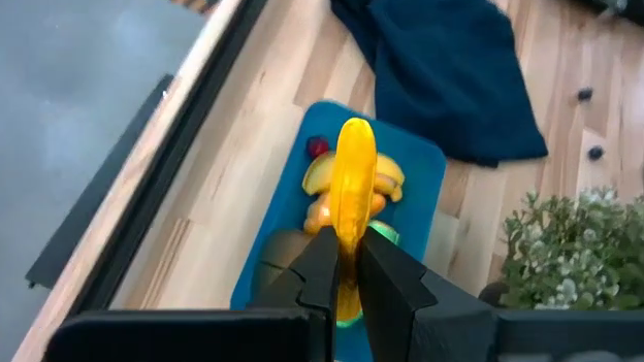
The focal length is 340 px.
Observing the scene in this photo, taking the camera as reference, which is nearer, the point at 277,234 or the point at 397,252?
the point at 397,252

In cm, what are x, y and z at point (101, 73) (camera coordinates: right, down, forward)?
(-78.5, -38.2, 118.4)

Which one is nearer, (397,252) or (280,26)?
(397,252)

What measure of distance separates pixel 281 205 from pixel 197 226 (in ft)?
0.25

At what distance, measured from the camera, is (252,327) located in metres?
0.03

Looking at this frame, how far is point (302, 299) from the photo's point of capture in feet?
0.20

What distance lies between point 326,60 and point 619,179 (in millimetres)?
382

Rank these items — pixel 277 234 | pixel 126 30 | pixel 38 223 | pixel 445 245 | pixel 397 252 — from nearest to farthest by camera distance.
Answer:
1. pixel 397 252
2. pixel 277 234
3. pixel 445 245
4. pixel 38 223
5. pixel 126 30

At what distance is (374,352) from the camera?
0.08m

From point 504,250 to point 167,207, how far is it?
33.7cm

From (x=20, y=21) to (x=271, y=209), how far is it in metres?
1.47

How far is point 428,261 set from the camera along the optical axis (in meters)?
0.33

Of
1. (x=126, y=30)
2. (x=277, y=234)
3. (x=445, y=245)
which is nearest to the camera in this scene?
(x=277, y=234)

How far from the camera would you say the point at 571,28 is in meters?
0.45

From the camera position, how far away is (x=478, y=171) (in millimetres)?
367

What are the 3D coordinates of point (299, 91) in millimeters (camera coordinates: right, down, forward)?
(-23, -94, 350)

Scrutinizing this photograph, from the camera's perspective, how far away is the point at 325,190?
0.30m

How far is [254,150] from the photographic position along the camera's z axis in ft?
1.07

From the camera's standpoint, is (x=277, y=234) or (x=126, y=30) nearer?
(x=277, y=234)

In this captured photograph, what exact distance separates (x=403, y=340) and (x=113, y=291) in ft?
0.91

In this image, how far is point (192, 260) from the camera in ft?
0.95

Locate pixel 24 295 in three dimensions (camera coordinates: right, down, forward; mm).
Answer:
(-871, 335, 962)

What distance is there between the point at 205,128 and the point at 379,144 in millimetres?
169
